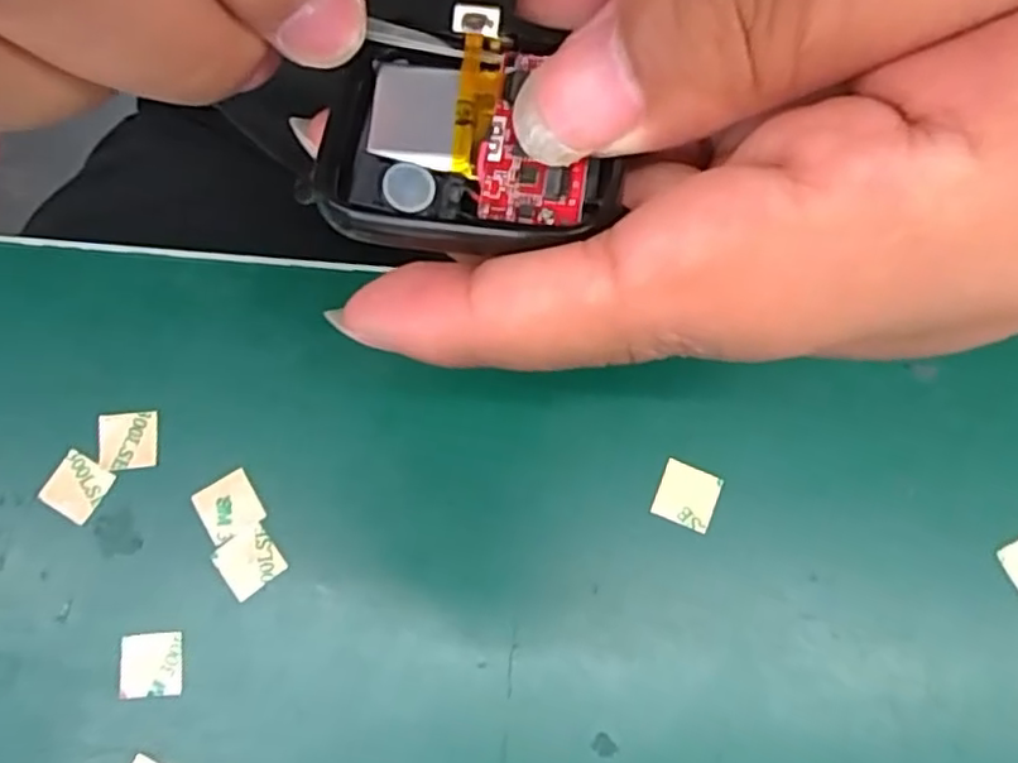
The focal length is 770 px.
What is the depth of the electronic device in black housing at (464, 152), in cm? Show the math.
Edges: (312, 163), (623, 163)
Physical span ≈ 4.5 cm
Apparent span = 623 − 312 = 311 px
Depth = focal length × physical span / apparent span = 770 × 4.5 / 311 = 11.1 cm
